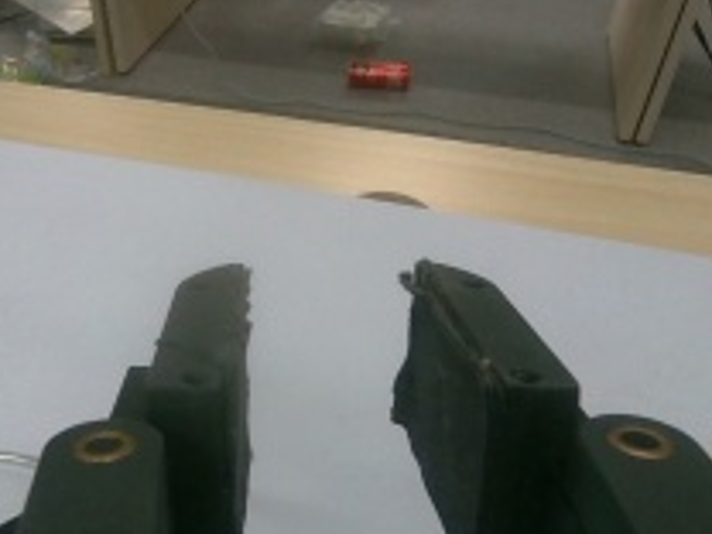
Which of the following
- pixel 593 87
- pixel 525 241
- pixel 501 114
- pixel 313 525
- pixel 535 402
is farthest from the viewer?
pixel 593 87

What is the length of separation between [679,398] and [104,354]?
0.210 m

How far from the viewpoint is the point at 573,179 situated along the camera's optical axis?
415 millimetres

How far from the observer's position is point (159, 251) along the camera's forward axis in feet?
1.047

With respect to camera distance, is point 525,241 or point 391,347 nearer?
point 391,347

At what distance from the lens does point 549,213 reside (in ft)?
1.283

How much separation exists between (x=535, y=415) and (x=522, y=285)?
0.247m

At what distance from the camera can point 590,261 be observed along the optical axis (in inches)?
13.05

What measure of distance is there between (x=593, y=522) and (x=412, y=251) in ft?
0.864

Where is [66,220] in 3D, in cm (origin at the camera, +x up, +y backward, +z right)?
(2.1, -33.0, -13.3)

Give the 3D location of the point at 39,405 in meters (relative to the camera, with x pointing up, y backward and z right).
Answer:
(-0.050, -0.254, -0.113)

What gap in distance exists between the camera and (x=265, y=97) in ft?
5.733

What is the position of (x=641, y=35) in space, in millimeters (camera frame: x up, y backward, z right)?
(493, -1672, 602)

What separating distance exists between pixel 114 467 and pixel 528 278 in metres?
0.273

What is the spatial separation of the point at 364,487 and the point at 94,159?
224 millimetres

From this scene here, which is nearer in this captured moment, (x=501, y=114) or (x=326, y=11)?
(x=501, y=114)

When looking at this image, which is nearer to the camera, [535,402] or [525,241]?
[535,402]

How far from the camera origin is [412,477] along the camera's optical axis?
24.6 centimetres

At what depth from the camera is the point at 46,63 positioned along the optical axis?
1.769 metres

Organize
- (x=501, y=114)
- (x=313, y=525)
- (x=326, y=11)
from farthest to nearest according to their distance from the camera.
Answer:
(x=326, y=11), (x=501, y=114), (x=313, y=525)

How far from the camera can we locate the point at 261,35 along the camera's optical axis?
1.991 m

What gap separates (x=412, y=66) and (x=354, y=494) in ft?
5.800

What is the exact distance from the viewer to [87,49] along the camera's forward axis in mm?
1835
